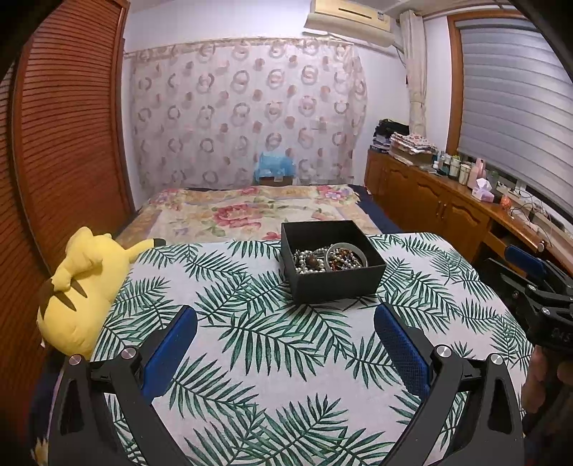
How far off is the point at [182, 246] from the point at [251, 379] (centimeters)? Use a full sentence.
A straight line from the point at [251, 379] to the point at [182, 246] would be 28.8 centimeters long.

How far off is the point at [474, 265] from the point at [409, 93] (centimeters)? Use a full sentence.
A straight line from the point at [409, 93] to the point at [474, 265] would be 172.2 centimeters long.

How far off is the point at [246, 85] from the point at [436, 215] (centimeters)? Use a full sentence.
A straight line from the point at [436, 215] to the point at [246, 85] would be 191.7 centimeters long.

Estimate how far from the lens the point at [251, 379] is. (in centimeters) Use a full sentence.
From the viewpoint of this photo, the point at [251, 379] is 20.0 centimeters away.

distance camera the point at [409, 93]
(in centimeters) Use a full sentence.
The point at [409, 93] is at a depth of 155.6 centimeters.

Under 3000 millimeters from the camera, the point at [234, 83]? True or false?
true

